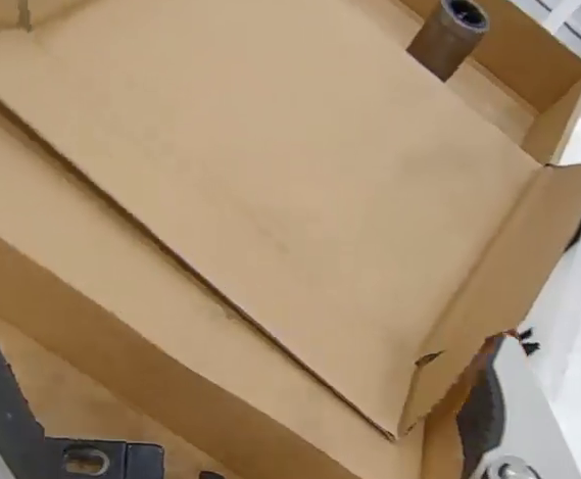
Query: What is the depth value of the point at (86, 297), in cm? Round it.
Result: Looks like 19 cm.
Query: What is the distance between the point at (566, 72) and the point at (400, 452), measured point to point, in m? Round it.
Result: They're about 0.48 m apart.
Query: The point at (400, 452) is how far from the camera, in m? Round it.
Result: I'd say 0.22 m.
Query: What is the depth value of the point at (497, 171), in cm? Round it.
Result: About 37 cm.
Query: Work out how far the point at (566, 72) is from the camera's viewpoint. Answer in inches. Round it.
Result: The camera is 22 in from the point at (566, 72).
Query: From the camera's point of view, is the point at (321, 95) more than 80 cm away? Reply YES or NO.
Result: NO
